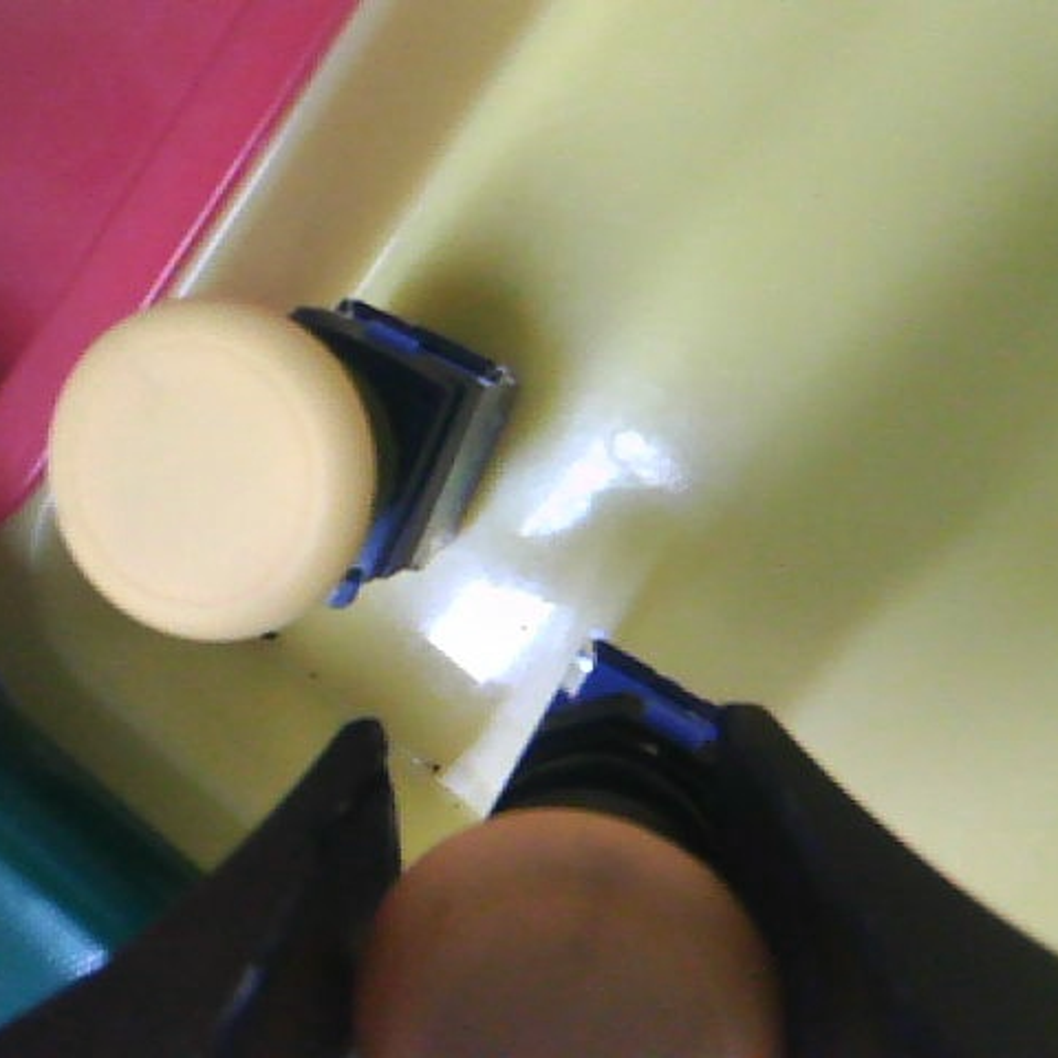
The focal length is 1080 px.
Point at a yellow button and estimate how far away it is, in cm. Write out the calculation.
Position in the image: (210, 430)
Edge pixels: (213, 303), (213, 640)
Apparent size = 640 - 303 = 337 px
True size ≈ 3.8 cm
Distance = focal length × true size / apparent size = 1080 × 3.8 / 337 = 12.2 cm
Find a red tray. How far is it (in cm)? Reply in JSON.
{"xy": [58, 144], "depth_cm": 20.2}
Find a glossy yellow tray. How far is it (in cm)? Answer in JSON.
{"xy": [867, 296], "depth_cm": 18.0}
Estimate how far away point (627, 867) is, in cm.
9.1
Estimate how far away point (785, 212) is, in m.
0.181
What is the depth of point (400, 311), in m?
0.196
